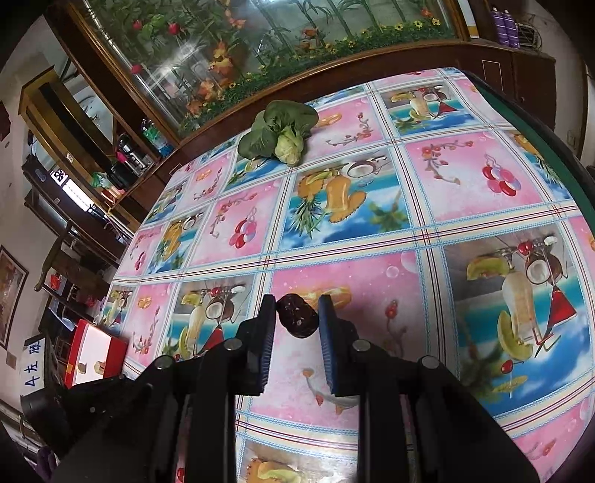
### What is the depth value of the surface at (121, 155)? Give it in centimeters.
138.9 cm

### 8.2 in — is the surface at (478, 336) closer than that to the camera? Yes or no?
yes

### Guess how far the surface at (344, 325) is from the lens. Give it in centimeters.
9.0 cm

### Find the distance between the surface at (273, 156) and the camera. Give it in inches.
14.1 in

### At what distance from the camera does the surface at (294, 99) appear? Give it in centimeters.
98.0 cm

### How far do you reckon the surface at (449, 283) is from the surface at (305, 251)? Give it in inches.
4.9 in

